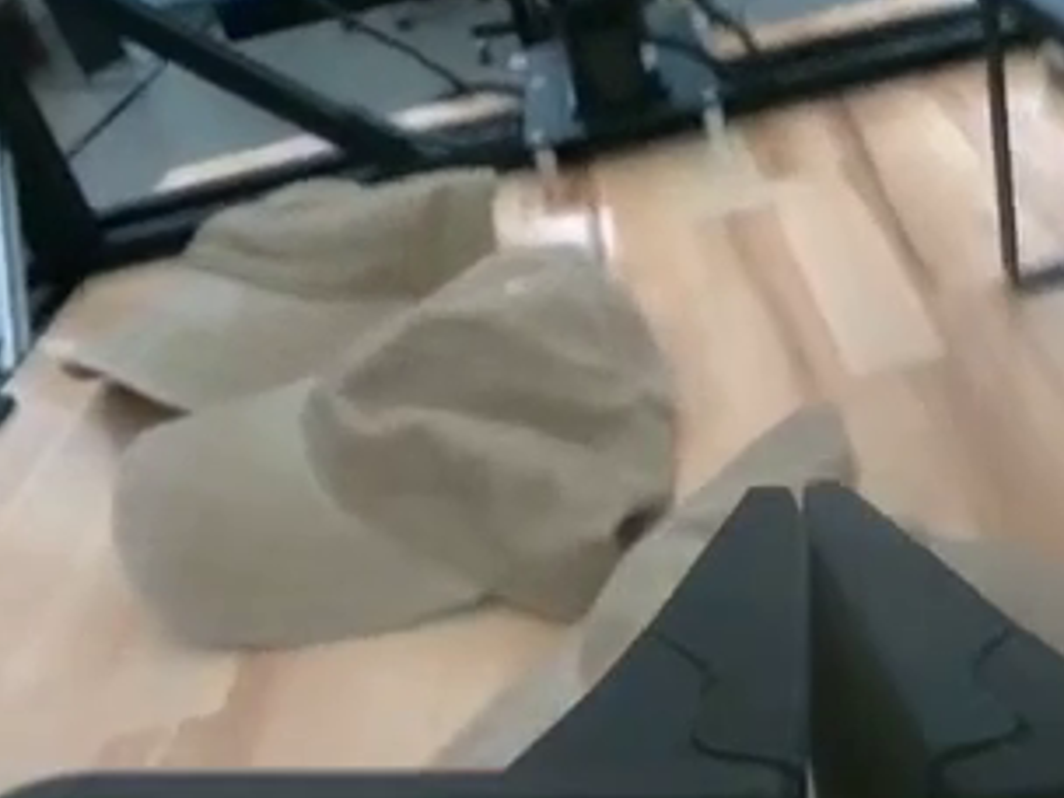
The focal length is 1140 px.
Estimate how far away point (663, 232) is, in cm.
60.2
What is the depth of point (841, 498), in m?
0.102
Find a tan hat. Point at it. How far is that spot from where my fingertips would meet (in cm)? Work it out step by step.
Where the fingertips would meet: at (799, 538), depth ≈ 10.9 cm
Tan hat: at (432, 484), depth ≈ 37.3 cm
Ahead = object depth - fingertip depth = 37.3 - 10.9 = 26.4 cm
Right of the fingertips ≈ -9.5 cm
Down from the fingertips ≈ 2.8 cm
Straight-line distance = √(ahead² + right² + down²) = √(26.4² + (-9.5)² + 2.8²) = 28.2 cm
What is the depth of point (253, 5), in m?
1.087
